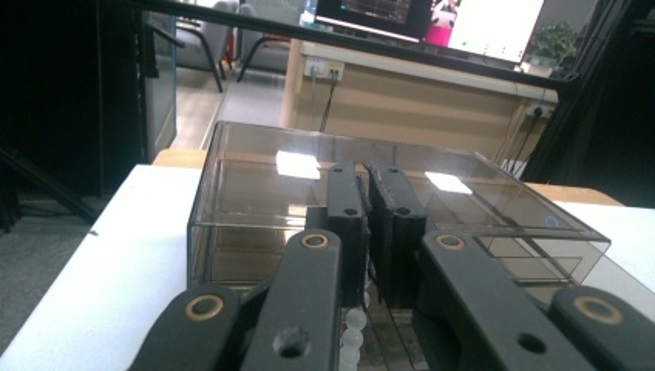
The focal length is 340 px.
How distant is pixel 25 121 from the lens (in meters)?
1.146

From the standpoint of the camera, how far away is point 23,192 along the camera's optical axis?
4.084ft

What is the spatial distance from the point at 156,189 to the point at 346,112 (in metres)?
1.183

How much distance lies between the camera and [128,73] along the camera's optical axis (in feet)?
3.741

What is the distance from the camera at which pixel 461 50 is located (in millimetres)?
1676

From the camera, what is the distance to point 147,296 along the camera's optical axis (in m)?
0.225

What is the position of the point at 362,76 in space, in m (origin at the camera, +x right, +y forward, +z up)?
(0.144, 1.390, 0.453)

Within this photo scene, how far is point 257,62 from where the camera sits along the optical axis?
3.296 m

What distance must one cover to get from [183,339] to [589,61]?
1.519 meters

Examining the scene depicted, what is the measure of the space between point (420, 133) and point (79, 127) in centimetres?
135.1

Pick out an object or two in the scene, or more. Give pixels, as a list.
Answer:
- white bead string (352,333)

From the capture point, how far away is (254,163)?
0.213m

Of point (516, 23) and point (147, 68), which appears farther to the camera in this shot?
point (516, 23)

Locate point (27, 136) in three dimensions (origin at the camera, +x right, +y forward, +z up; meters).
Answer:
(-1.056, 1.169, 0.172)

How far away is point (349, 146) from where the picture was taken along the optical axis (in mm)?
264

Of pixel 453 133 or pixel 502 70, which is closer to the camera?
pixel 502 70

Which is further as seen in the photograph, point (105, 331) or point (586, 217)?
point (586, 217)
